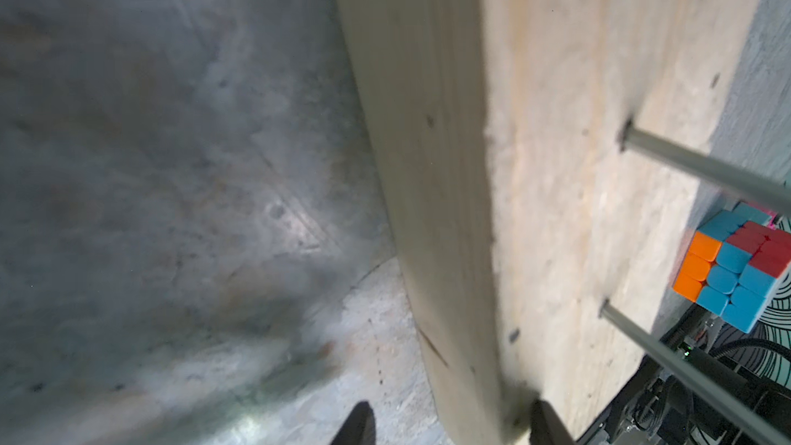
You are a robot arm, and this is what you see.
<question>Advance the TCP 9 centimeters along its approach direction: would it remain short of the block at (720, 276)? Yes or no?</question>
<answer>Yes</answer>
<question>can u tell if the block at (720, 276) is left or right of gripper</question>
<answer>Right</answer>
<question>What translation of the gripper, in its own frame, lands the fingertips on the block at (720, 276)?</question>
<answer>Right: 19.9 centimeters, down: 7.9 centimeters, forward: 15.8 centimeters</answer>
